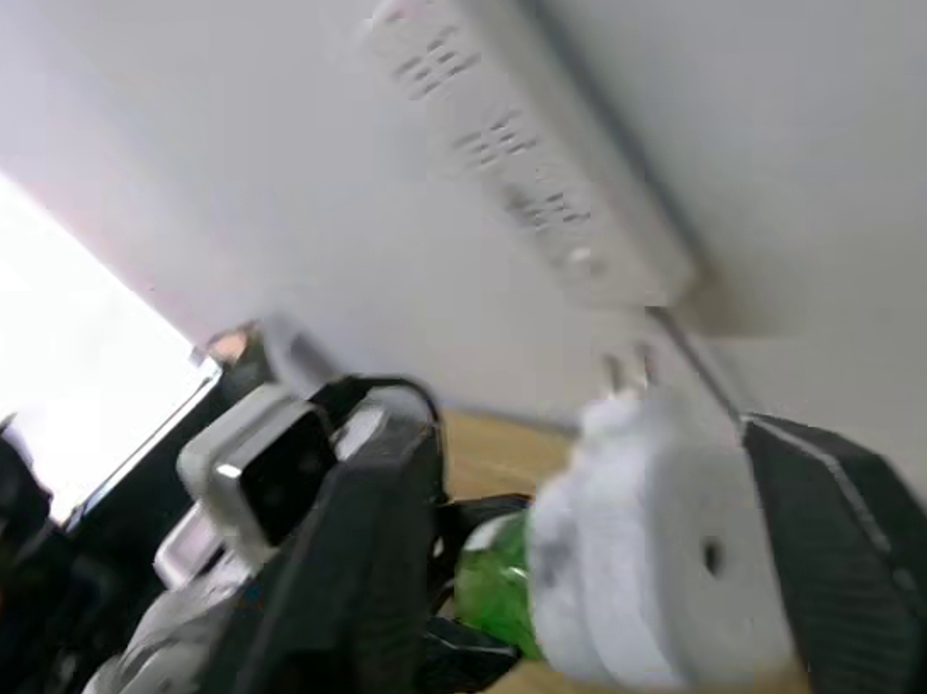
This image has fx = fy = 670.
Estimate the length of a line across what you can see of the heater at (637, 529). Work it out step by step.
Physical size ~ 6.3 cm
Edges: (606, 396), (677, 693)
Size in the image = sqrt((677 - 606)**2 + (693 - 396)**2) = 305 px
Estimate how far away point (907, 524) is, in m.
0.07
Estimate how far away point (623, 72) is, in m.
0.28
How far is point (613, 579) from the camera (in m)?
0.12
